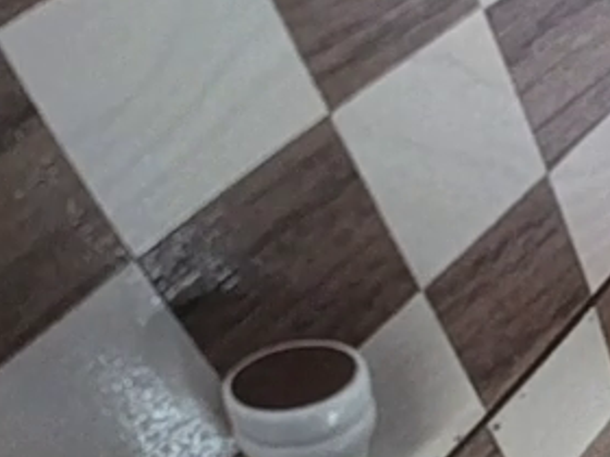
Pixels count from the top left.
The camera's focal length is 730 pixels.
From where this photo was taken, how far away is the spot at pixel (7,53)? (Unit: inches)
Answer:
2.8 in from the camera.
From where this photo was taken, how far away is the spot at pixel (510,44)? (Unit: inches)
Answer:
4.2 in from the camera.
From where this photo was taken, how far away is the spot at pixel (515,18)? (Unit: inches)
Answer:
4.2 in from the camera.
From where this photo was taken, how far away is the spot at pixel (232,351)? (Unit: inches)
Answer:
3.6 in from the camera.
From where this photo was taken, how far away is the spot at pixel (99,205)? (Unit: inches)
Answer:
3.1 in from the camera.
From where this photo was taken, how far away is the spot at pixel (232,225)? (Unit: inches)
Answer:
3.5 in from the camera.
